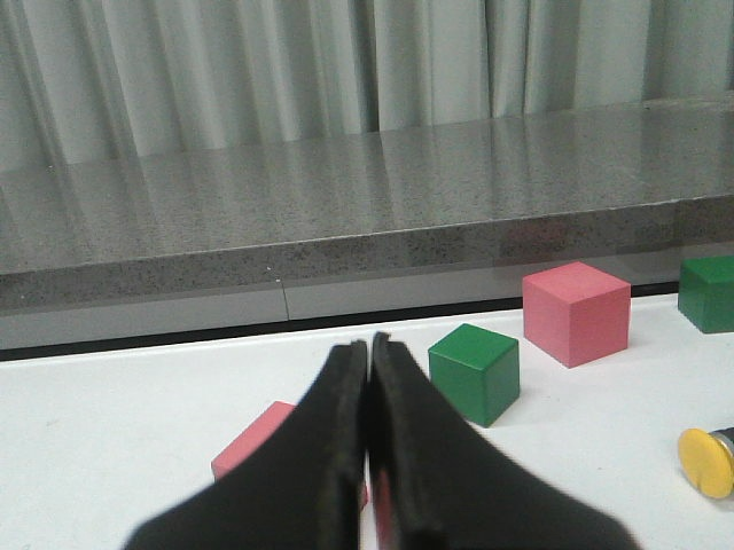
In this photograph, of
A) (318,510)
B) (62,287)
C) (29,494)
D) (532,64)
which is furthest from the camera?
(532,64)

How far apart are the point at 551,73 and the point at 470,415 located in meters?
0.907

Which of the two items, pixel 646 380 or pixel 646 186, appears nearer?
pixel 646 380

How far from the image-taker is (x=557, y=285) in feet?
1.533

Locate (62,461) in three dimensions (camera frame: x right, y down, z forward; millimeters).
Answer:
(-228, 158, 424)

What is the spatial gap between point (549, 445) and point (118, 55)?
1.062 meters

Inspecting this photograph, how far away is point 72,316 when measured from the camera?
1.863ft

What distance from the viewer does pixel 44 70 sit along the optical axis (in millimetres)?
1092

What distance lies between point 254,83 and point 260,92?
0.91 inches

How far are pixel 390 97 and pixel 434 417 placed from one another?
110.1 centimetres

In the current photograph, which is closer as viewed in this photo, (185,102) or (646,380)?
(646,380)

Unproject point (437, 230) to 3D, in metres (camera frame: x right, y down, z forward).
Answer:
(0.065, -0.018, 0.528)

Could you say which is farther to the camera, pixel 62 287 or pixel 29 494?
pixel 62 287

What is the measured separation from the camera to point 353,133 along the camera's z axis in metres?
1.161

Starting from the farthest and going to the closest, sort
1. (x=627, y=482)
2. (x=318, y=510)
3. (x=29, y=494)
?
(x=29, y=494)
(x=627, y=482)
(x=318, y=510)

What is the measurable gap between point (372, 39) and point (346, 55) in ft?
0.192

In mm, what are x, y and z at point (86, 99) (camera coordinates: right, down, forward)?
(-567, -304, 1144)

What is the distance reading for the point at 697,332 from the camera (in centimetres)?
48.4

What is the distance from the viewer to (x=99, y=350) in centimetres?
58.5

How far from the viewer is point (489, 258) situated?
1.771 feet

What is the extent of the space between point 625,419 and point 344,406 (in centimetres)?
37.0

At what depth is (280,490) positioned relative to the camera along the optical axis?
0.064 m

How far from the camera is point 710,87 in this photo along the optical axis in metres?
1.132
